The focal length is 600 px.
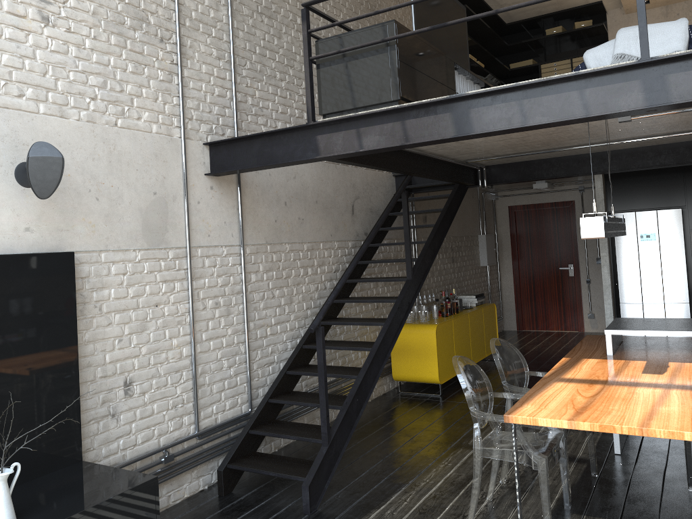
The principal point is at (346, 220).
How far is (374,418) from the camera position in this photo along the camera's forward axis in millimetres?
5735

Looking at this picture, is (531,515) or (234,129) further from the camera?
(234,129)

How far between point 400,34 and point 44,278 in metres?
2.49

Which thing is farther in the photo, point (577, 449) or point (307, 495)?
point (577, 449)

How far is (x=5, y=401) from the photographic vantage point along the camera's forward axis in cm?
301

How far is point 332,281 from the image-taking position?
5.91 metres

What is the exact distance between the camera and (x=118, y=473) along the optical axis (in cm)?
311

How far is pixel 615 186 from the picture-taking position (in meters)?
7.10

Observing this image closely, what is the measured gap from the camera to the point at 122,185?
383cm

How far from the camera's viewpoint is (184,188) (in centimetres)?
427

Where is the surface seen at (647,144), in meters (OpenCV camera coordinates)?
(2.91, -0.74, 5.78)

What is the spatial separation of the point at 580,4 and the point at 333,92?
7.22 metres

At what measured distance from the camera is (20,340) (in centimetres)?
310

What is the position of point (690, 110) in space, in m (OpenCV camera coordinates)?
(2.34, -0.75, 4.06)

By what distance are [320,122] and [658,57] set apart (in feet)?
6.51

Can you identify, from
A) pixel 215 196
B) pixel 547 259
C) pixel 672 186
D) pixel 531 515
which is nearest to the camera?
pixel 531 515

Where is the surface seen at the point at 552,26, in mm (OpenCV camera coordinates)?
(3564, -3348, 10323)

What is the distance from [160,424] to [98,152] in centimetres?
181

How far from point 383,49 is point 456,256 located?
5.57 m

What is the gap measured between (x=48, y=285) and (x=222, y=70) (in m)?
2.24

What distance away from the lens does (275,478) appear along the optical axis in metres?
4.39

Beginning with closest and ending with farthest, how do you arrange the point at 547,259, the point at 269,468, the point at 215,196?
the point at 269,468, the point at 215,196, the point at 547,259

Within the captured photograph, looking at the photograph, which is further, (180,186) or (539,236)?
(539,236)
